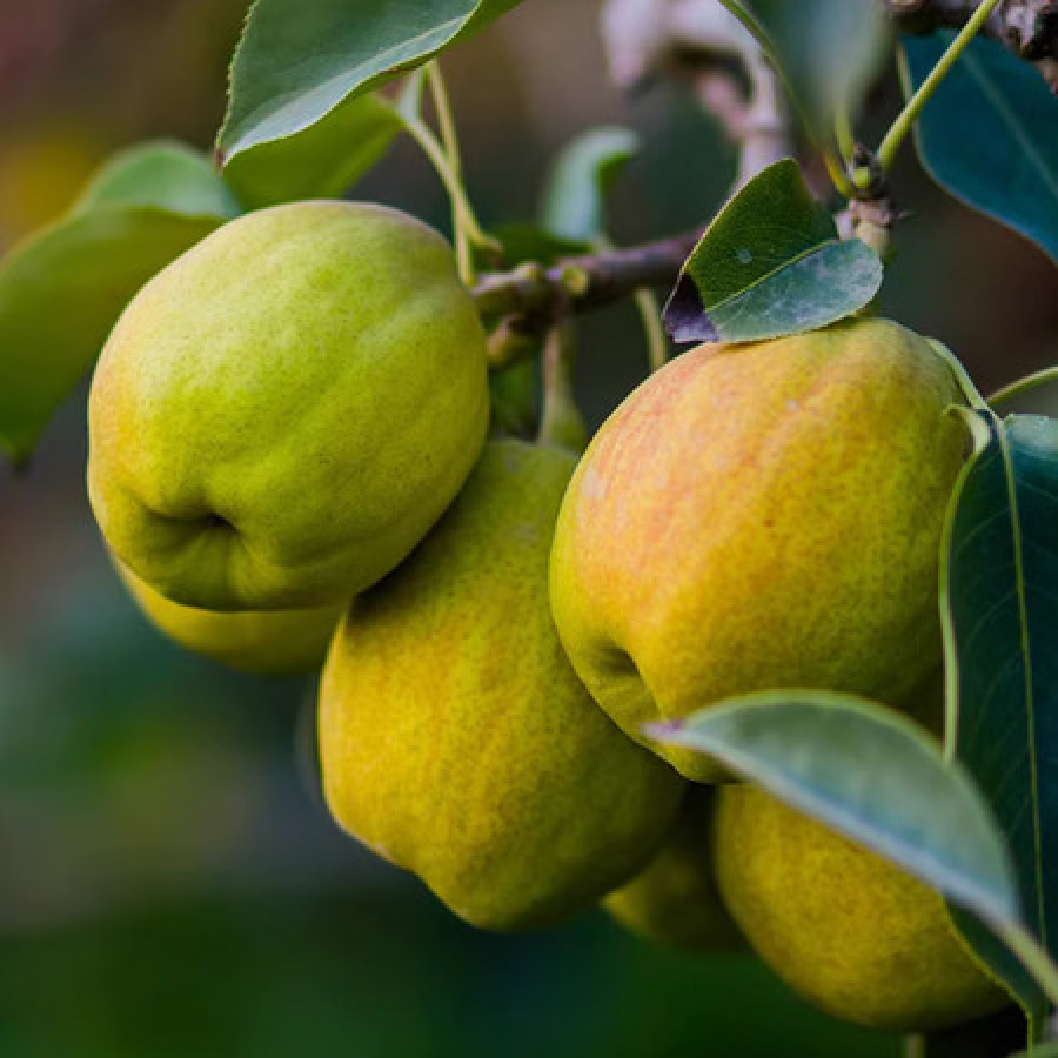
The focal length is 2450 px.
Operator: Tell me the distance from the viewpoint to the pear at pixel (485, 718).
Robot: 481 millimetres.
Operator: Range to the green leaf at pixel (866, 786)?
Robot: The depth is 359 millimetres.
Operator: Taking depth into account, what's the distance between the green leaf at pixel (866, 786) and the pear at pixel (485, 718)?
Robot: Straight line: 135 millimetres.
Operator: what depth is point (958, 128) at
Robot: Roughly 560 millimetres.
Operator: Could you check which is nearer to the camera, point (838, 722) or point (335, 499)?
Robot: Looks like point (838, 722).
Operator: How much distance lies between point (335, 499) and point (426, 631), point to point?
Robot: I'd say 38 millimetres.
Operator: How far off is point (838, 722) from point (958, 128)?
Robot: Roughly 236 millimetres in a straight line.
